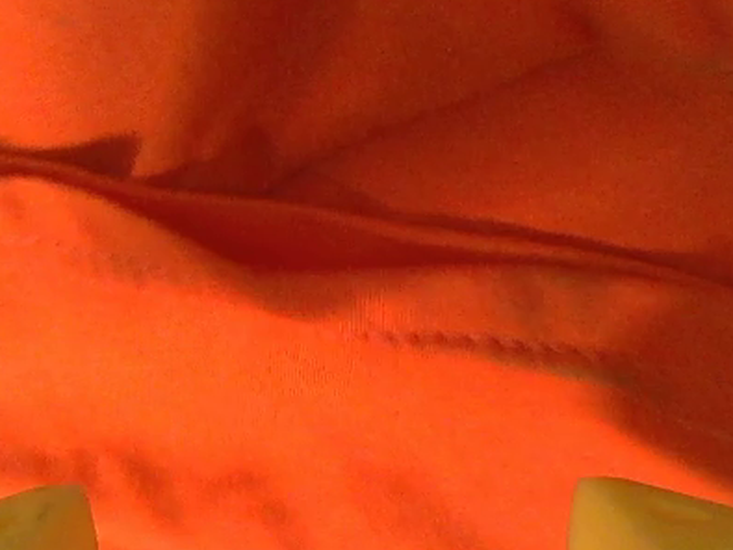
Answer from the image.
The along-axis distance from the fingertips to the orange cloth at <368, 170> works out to 0.050m.
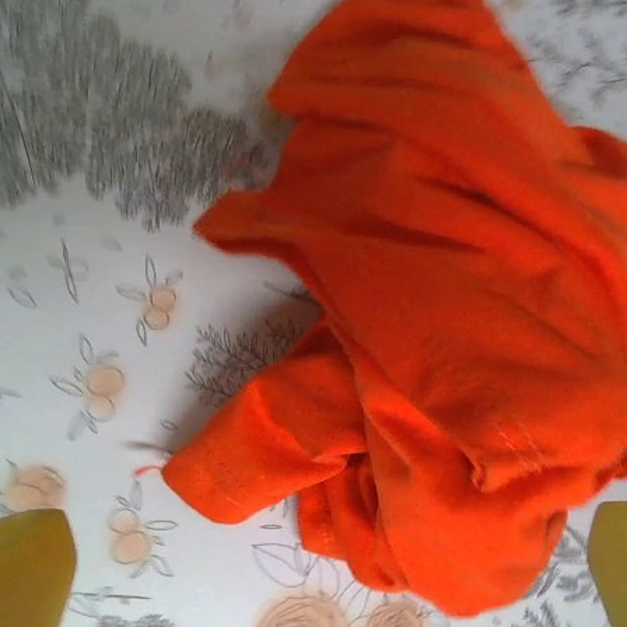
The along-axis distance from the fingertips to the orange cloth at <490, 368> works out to 0.068m.
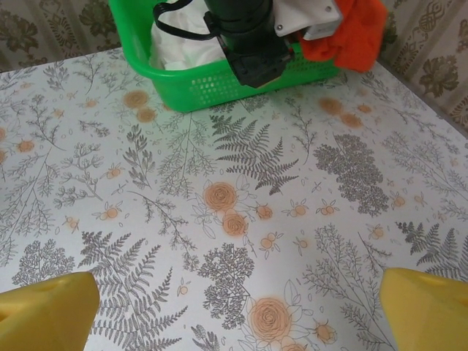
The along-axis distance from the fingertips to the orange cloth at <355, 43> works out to 0.329m.
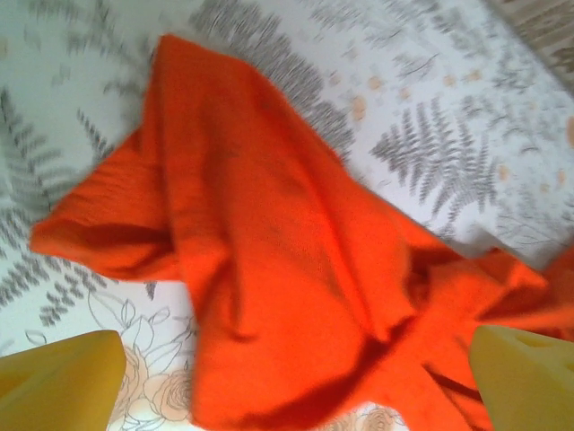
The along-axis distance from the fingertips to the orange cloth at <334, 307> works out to 0.084m.
